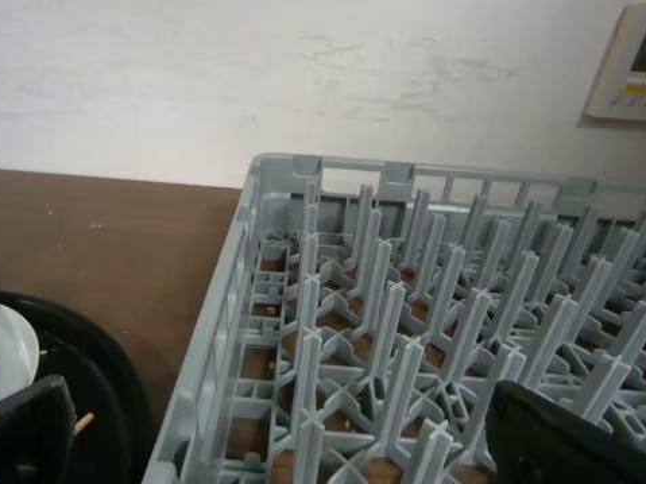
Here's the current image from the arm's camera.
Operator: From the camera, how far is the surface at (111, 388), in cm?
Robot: Estimated at 28.8 centimetres.
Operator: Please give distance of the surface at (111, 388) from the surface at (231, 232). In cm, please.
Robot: Somewhere around 13.6 centimetres.
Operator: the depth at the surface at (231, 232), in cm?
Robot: That's 29.9 centimetres.
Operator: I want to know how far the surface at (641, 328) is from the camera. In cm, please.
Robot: The surface at (641, 328) sits about 30.0 centimetres away.
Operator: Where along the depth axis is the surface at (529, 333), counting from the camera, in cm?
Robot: The surface at (529, 333) sits about 38.6 centimetres away.
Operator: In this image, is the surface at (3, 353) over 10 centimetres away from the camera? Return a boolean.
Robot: true
